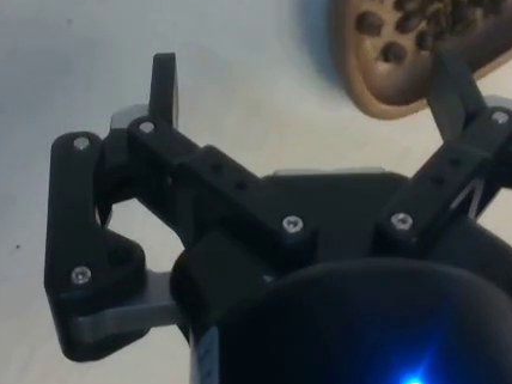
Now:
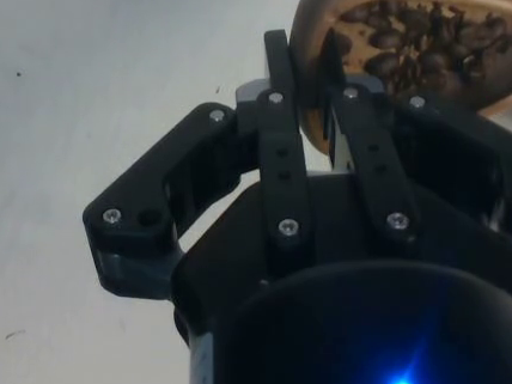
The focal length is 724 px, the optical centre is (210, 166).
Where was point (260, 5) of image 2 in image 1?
[422, 128]
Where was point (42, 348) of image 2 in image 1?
out of view
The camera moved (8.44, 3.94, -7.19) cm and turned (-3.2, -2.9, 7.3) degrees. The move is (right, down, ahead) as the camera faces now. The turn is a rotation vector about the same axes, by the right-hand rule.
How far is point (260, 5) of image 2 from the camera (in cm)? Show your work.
Same point in image 1: (422, 128)
Lens distortion: small
Corrected for the turn = (422, 128) rotated by (3.2, 2.9, -7.3) degrees = (454, 57)
Disparity in x = 454 − 260 = 194 px
Pixels from centre = 454 − 210 = 244 px
Depth = (focal length × move right − pixels from centre × move ahead) ÷ disparity = (724 × 8.44 − 244 × (-7.19)) ÷ 194 = (6110.56 − (-1754.36)) ÷ 194 = 7864.92 ÷ 194 = 40.5 cm
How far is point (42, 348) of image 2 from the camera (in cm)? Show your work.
Same point in image 1: out of view, so can't triangulate
Estimated depth ≈ 55.5 cm
